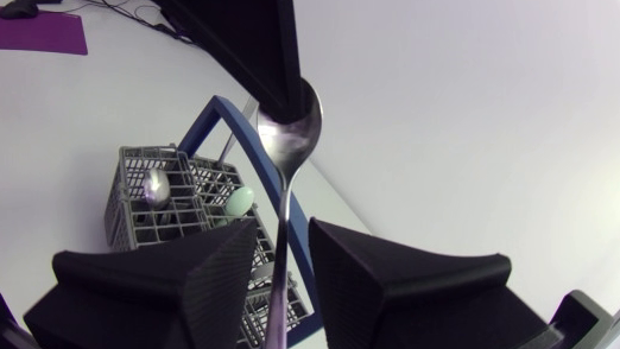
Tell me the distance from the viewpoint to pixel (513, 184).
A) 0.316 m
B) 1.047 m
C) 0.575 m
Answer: C)
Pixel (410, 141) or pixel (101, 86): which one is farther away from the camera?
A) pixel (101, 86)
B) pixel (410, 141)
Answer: B)
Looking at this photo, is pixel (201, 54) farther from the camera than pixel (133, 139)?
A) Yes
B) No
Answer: A)
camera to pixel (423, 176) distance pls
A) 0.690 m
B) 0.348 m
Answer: A)
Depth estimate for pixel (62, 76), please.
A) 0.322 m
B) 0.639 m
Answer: A)
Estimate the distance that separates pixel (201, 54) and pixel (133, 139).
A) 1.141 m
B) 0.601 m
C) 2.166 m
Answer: B)
